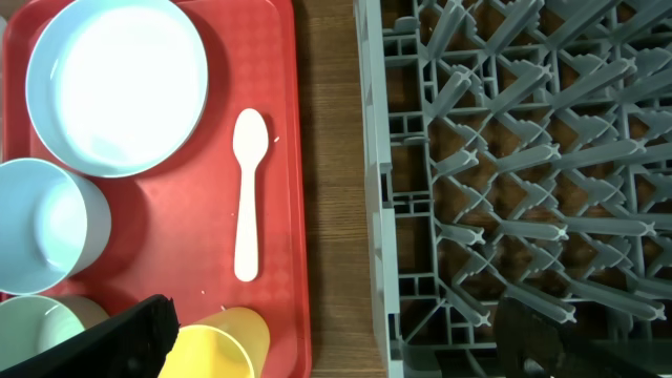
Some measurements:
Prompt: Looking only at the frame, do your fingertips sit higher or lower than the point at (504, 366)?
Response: The fingertips are higher in the frame.

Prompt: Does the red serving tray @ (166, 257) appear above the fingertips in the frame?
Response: Yes.

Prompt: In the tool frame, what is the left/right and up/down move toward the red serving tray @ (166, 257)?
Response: The alignment correction needed for the red serving tray @ (166, 257) in the gripper's own frame is 16.3 centimeters left and 12.7 centimeters down.

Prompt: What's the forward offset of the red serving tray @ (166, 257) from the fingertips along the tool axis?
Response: Still 19.8 centimeters.

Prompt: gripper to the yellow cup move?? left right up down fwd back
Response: The move is 10.3 centimeters left, 19.3 centimeters down and 14.8 centimeters forward.

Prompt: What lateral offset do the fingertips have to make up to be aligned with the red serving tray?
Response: Maybe 16.3 centimeters left.

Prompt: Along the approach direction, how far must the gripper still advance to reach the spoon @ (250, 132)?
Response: 23.9 centimeters from the fingertips.

